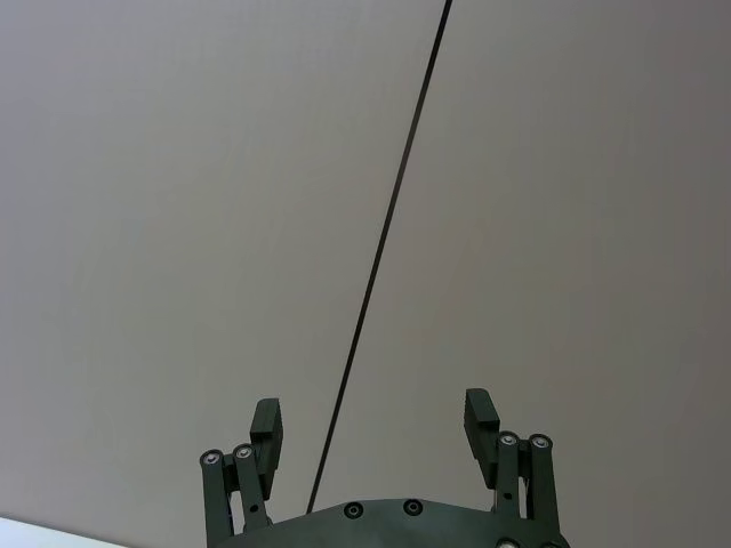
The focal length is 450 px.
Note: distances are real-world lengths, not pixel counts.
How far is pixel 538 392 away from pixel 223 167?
0.277m

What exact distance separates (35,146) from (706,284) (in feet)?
1.559

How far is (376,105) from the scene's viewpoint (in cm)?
29.5

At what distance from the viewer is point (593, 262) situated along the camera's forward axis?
0.306 m

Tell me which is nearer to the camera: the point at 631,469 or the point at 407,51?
the point at 407,51

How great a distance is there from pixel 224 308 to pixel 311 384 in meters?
0.085

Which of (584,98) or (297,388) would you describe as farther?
(297,388)

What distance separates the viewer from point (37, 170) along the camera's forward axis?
317 millimetres

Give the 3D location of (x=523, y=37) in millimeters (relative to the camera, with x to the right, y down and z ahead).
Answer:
(101, -149, 279)

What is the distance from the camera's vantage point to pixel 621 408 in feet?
1.074

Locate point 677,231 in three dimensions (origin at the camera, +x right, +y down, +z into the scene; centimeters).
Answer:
(21.1, -2.9, 29.8)

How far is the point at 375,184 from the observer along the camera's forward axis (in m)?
0.305

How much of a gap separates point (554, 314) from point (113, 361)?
1.085ft

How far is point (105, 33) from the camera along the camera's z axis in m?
0.296

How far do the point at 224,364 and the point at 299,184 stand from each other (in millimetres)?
147

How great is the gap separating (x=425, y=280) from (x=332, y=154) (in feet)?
0.351

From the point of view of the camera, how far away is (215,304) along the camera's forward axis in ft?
1.082

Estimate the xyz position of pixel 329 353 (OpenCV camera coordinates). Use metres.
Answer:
(-0.024, 0.058, 0.332)

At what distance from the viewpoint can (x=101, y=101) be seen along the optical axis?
0.305 m

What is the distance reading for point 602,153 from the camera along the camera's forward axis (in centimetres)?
29.1

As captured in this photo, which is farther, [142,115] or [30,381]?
[30,381]
